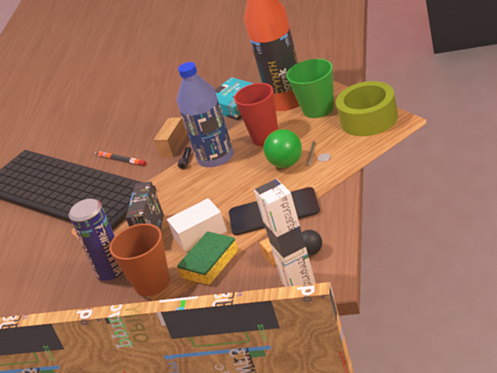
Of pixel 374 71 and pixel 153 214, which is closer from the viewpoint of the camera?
pixel 153 214

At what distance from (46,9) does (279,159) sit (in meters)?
1.111

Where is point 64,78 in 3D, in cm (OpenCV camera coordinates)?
(-41.1, -24.0, 220.1)

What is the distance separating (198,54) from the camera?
2.136 meters

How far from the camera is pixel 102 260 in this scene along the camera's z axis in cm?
155.5

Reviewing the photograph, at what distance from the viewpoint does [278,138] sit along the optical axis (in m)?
1.677

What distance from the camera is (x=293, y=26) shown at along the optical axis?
2131 millimetres

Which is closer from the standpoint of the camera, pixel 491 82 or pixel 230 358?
pixel 230 358

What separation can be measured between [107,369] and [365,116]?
69.0cm

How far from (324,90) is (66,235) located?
525mm

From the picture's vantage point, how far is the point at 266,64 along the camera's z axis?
1.809 meters

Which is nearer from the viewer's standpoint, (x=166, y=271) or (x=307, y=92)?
(x=166, y=271)

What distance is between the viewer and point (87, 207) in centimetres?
152.5

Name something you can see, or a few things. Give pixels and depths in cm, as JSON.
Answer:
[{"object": "bolt", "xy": [184, 158], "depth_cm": 178.5}]

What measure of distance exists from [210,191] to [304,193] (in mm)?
179

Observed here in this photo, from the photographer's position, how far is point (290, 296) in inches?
45.04

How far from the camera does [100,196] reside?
176.0 cm

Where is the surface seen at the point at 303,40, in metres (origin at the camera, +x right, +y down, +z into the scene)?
(0.115, -0.307, 2.073)
